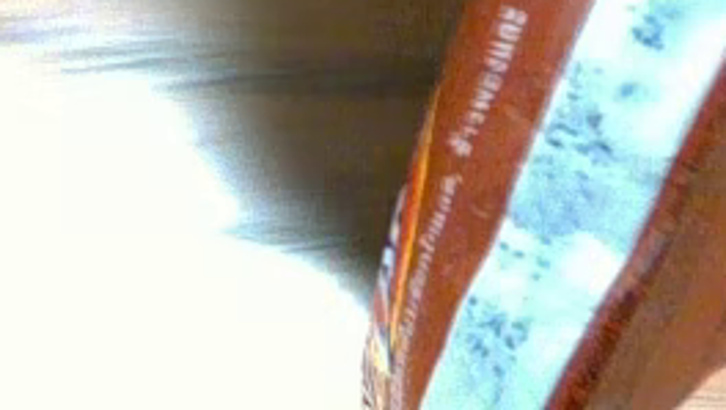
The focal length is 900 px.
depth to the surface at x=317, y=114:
0.091 m
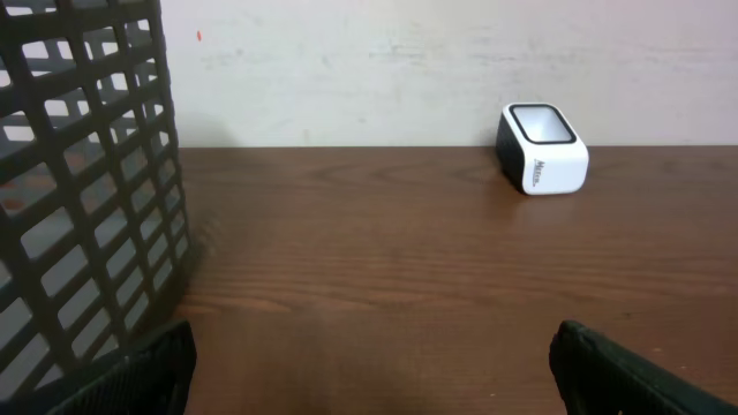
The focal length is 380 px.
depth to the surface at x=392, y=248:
0.396 m
